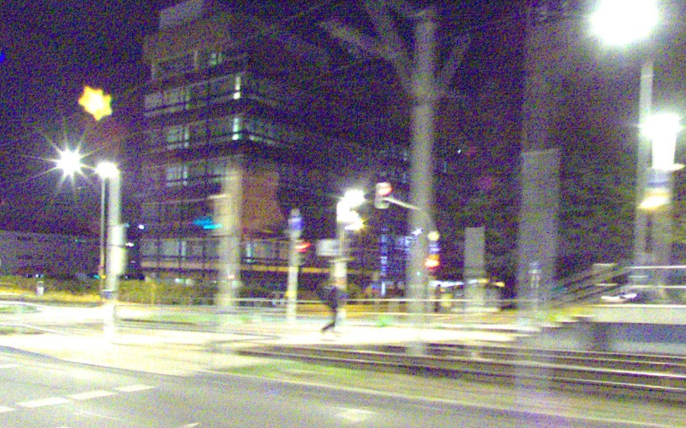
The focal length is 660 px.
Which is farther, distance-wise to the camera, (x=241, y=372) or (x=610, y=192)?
(x=610, y=192)

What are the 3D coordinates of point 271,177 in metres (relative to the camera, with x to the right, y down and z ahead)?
(-7.26, -3.51, 65.99)

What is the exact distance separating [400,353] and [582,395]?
22.6 feet

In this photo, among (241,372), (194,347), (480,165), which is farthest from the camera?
(480,165)

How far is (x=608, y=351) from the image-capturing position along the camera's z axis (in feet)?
50.0

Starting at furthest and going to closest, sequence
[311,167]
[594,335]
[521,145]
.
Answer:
[311,167], [521,145], [594,335]

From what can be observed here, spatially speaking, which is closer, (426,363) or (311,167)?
(426,363)

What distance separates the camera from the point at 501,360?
42.2 ft

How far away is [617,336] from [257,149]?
2013 inches

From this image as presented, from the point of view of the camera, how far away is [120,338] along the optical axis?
17600 millimetres

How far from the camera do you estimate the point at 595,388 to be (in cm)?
898

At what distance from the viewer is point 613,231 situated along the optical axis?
3742 cm

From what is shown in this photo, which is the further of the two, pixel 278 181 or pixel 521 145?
pixel 278 181

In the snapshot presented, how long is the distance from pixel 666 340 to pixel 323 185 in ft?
188

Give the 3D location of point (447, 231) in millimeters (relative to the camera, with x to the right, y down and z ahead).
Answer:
(6127, 1016, 39129)

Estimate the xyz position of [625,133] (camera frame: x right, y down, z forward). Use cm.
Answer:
(1466, -402, 3549)

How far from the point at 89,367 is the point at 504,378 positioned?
22.8ft

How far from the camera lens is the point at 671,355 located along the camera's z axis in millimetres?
13133

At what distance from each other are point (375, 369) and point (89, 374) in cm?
481

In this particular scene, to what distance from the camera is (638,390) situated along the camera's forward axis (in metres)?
8.68

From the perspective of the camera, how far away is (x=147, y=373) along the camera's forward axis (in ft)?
34.0

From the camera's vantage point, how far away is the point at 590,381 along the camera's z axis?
910 centimetres

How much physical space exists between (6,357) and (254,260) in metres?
49.0
